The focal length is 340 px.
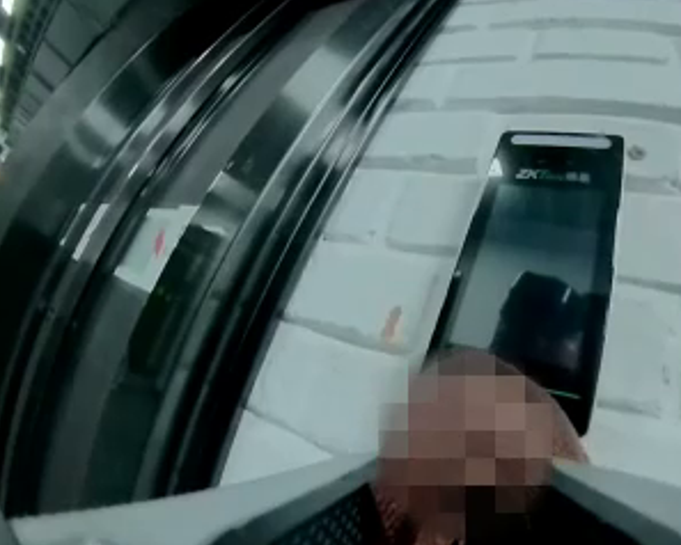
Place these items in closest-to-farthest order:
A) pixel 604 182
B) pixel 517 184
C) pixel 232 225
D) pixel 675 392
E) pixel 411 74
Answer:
pixel 675 392, pixel 604 182, pixel 517 184, pixel 232 225, pixel 411 74

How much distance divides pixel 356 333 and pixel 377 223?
0.247 ft

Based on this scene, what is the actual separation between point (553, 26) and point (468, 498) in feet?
1.219

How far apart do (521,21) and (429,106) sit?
150mm

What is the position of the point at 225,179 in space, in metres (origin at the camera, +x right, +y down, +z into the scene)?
(-0.091, -0.071, 0.277)

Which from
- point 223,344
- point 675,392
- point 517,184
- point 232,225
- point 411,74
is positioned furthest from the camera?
point 411,74

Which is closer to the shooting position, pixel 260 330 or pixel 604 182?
pixel 604 182

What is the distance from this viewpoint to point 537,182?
0.151 metres

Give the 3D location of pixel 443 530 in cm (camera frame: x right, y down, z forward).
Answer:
(2.0, 6.0, 6.7)

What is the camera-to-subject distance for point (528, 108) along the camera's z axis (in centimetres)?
21.0

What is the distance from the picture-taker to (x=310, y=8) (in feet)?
3.988

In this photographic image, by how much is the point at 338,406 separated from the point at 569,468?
138 millimetres

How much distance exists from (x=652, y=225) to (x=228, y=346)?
25.5 cm

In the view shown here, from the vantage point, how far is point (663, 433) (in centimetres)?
9.3

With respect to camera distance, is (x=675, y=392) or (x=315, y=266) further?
(x=315, y=266)

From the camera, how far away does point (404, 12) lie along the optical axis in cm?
29.9

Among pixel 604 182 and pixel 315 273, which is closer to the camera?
pixel 604 182

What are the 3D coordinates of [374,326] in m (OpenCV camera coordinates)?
(0.019, 0.030, 0.196)

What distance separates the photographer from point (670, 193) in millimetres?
130

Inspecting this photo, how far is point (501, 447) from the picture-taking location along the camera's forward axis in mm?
67

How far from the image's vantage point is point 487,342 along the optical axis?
13.0 cm

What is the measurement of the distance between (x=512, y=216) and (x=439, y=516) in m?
0.133

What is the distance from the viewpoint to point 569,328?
112mm
